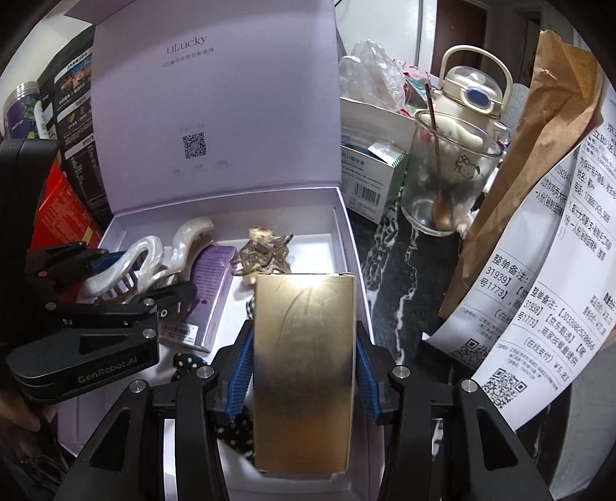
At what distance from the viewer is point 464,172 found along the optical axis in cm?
15.3

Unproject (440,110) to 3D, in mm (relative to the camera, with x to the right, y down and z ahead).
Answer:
(160, -179, 200)

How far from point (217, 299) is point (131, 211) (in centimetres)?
12.6

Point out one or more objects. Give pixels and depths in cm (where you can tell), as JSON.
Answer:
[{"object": "brown paper bag", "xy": [539, 162]}, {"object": "open lavender gift box", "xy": [349, 246], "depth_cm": 15.5}, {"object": "glass", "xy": [443, 182]}, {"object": "flat gold case", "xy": [305, 369], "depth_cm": 9.3}, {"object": "QR code", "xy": [194, 143], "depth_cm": 15.2}, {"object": "purple barcoded card box", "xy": [210, 293], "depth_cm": 17.3}]

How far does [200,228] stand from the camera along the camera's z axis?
0.589 feet

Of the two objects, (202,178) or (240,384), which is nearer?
(240,384)

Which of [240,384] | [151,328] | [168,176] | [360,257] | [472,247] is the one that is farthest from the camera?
[360,257]

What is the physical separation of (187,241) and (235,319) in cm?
7.1

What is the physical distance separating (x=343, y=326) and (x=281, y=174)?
12.5cm

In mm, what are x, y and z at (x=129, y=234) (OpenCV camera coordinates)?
(-183, -30, 200)

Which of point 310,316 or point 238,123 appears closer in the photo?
point 310,316

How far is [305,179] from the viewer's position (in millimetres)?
174

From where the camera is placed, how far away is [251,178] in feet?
0.565

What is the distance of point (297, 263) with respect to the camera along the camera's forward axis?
203 mm

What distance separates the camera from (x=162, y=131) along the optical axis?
143mm

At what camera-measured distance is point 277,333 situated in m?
0.097

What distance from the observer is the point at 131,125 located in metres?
0.135

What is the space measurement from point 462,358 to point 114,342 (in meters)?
0.204
